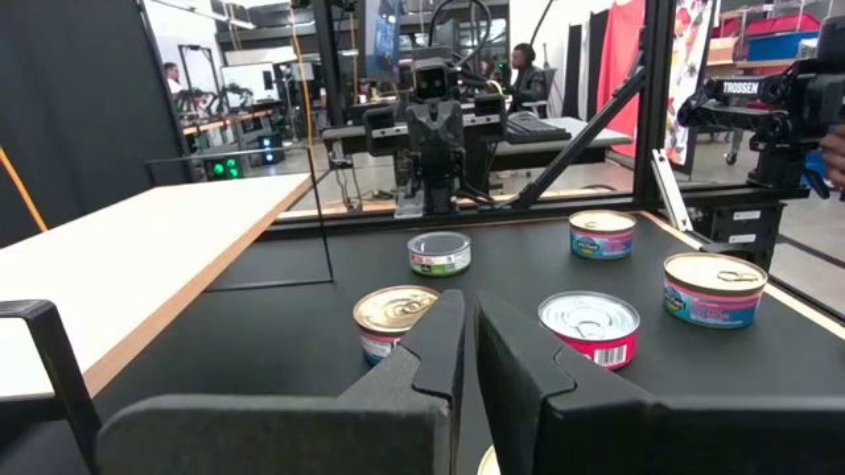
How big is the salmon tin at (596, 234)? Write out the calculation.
Actual size ~ 8.0 cm
Edges: (571, 234), (633, 234)
Size in the image = 633 - 571 = 62 px
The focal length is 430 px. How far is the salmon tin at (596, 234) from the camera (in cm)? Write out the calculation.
Distance from the camera = focal length * actual size / size in the image = 430 * 8.0 / 62 = 55.5 cm
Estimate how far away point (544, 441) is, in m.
0.060
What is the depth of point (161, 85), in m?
1.776
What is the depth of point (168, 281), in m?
0.259
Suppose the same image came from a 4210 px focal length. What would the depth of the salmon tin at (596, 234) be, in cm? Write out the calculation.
Distance from the camera = focal length * actual size / size in the image = 4210 * 8.0 / 62 = 543.2 cm
